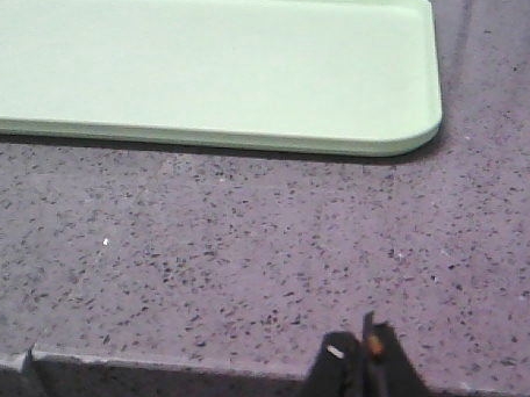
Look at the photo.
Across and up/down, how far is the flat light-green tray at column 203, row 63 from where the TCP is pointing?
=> left: 0.099 m / up: 0.034 m
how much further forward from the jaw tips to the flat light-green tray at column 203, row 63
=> around 0.281 m
